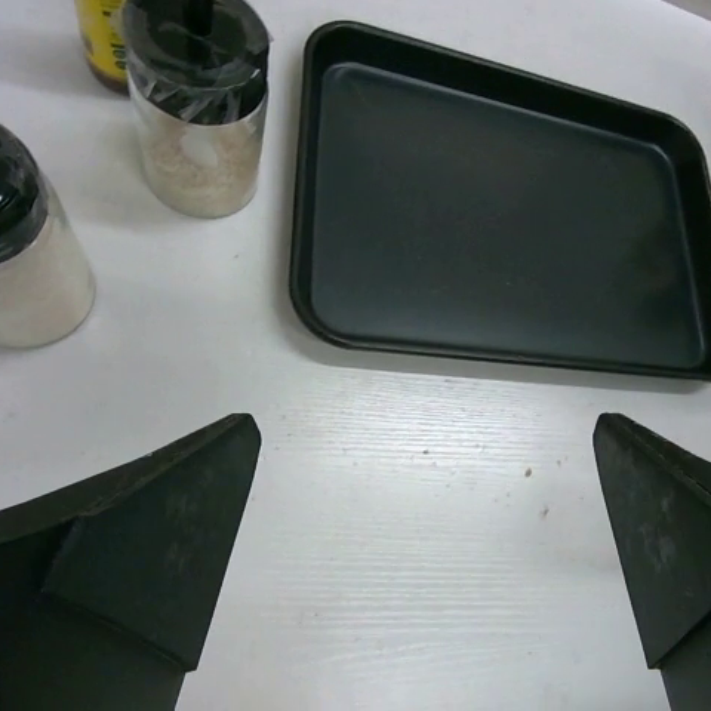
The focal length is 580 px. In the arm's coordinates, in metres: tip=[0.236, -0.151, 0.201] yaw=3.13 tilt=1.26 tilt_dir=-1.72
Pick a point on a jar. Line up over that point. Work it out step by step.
Jar: at (197, 80)
Going straight down, the gripper lands at: (298, 506)
Gap right in the image ≈ -0.076 m
Gap up in the image ≈ 0.166 m
Image right, in the arm's axes = (cos(yaw), sin(yaw)) = (cos(3.13), sin(3.13)) = (-1.000, 0.012)
Image up, in the arm's axes = (-sin(yaw), cos(yaw)) = (-0.012, -1.000)
Move = gap right × image right + gap up × image up = -0.076 × (-1.000, 0.012) + 0.166 × (-0.012, -1.000) = (0.074, -0.167) m
Goal = tip + move = (0.236, -0.151) + (0.074, -0.167) = (0.310, -0.318) m
Distance to move = √(0.074² + (-0.167)²) = 0.183 m
Lined up to begin with (within 0.02 m)? 0.183 ≥ 0.02, so no
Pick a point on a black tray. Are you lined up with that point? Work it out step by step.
Black tray: at (493, 214)
Going straight down, the gripper lands at: (298, 506)
Gap right in the image ≈ 0.123 m
Gap up in the image ≈ 0.213 m
Image right, in the arm's axes = (cos(yaw), sin(yaw)) = (cos(3.13), sin(3.13)) = (-1.000, 0.012)
Image up, in the arm's axes = (-sin(yaw), cos(yaw)) = (-0.012, -1.000)
Move = gap right × image right + gap up × image up = 0.123 × (-1.000, 0.012) + 0.213 × (-0.012, -1.000) = (-0.126, -0.212) m
Goal = tip + move = (0.236, -0.151) + (-0.126, -0.212) = (0.110, -0.363) m
Distance to move = √((-0.126)² + (-0.212)²) = 0.247 m
Lined up (within 0.02 m)? 0.247 ≥ 0.02, so no
